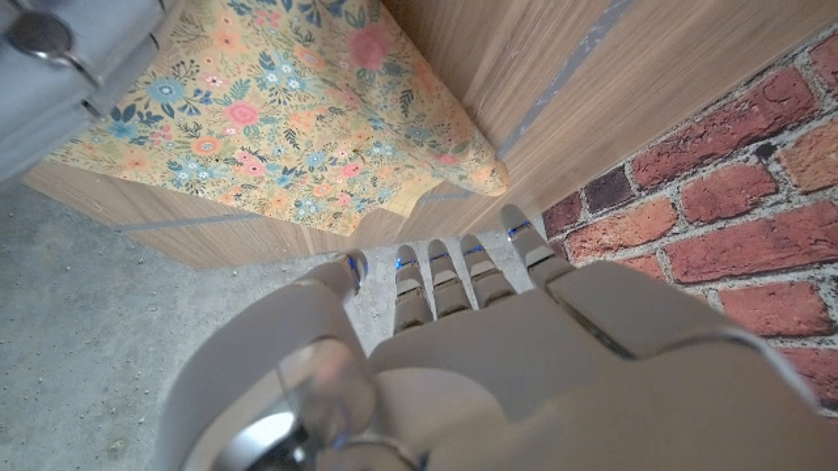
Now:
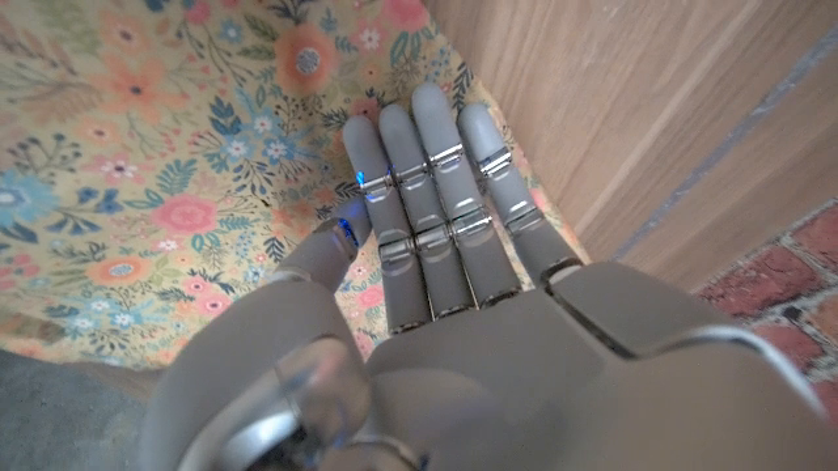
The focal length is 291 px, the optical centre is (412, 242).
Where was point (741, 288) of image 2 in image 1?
[724, 125]
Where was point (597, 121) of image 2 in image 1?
out of view
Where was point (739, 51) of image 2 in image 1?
out of view
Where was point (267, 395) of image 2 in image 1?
moved
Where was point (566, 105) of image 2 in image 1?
out of view
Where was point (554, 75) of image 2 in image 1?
out of view
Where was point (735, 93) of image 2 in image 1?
out of view
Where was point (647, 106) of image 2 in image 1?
out of view
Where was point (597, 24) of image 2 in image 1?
out of view
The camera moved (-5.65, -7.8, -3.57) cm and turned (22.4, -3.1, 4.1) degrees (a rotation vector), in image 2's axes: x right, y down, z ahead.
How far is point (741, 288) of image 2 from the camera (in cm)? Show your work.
Match in image 1: (724, 125)
Lens distortion: small, but non-square pixels can throw off triangulation
Estimated depth ~ 40.7 cm
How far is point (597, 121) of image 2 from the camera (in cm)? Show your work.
Match in image 1: out of view, so can't triangulate
Estimated depth ~ 16.4 cm
